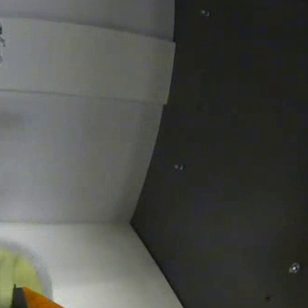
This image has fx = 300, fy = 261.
What is the distance between the camera and the surface at column 236, row 178? -> Roughly 217 mm.
Of the surface at column 13, row 89 and the surface at column 93, row 249, which one is farther from the camera? -> The surface at column 93, row 249.
Along the viewing direction, how far away is the surface at column 59, row 132? -> Roughly 264 mm.
what is distance between the surface at column 131, row 30 and the surface at column 59, row 132 -> Roughly 130 mm.
